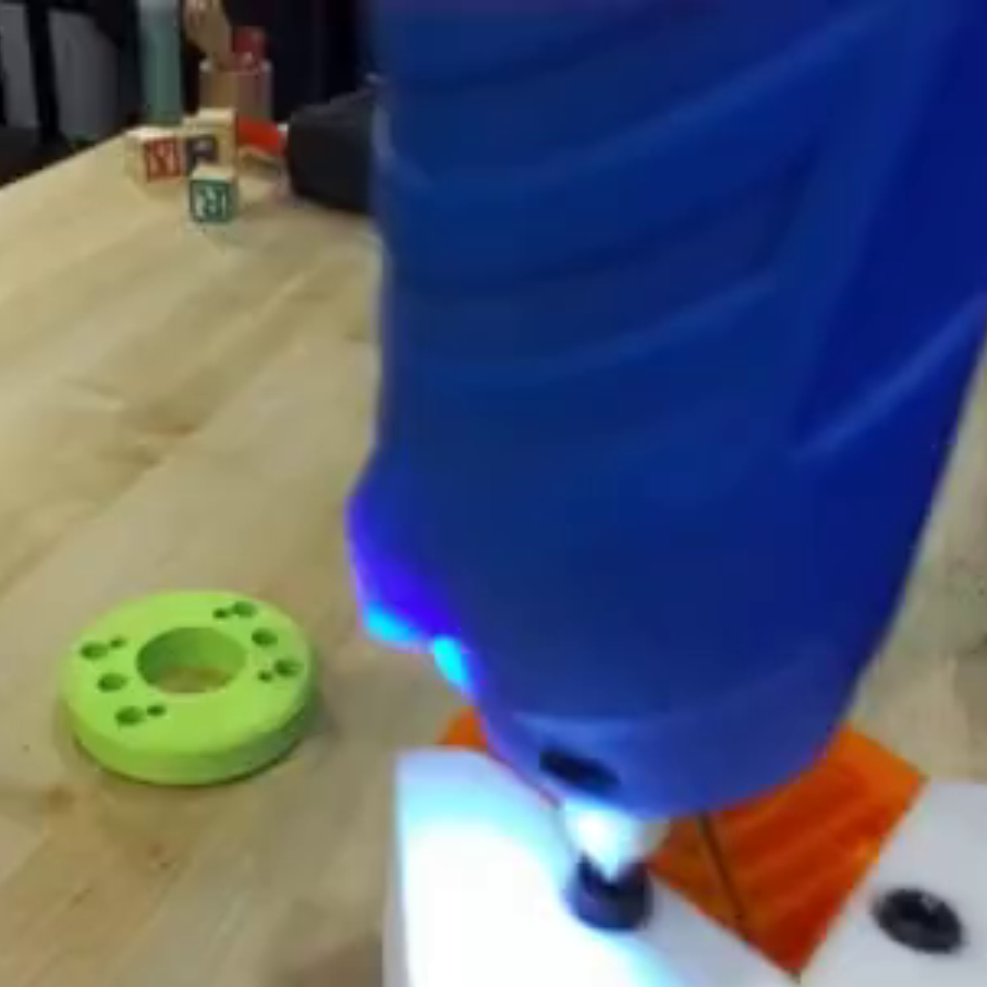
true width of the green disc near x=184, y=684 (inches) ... 3
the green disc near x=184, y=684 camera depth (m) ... 0.43
